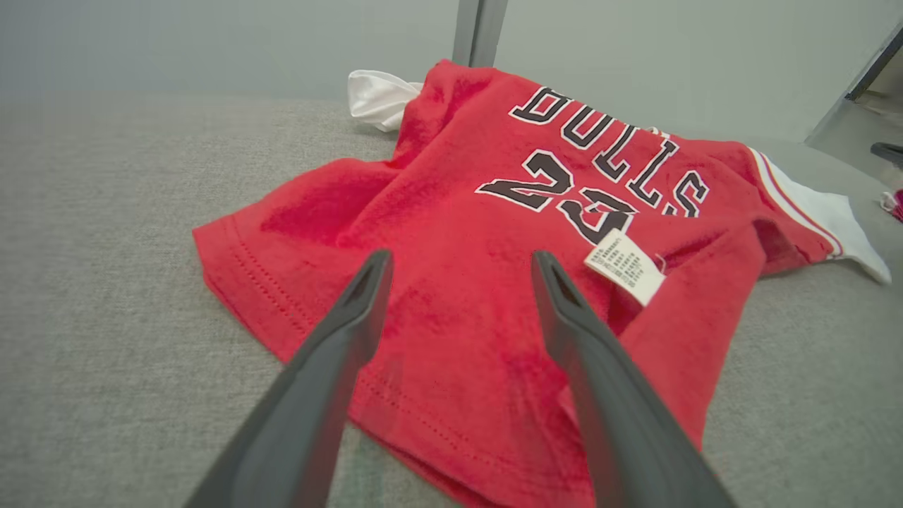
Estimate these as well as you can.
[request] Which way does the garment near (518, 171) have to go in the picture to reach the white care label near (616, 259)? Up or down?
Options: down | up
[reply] down
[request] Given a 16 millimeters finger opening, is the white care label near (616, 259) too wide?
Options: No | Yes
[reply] Yes
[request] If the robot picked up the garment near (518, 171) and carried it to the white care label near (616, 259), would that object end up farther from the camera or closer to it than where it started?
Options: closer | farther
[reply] closer
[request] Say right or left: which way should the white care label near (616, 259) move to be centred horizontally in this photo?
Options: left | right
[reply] left
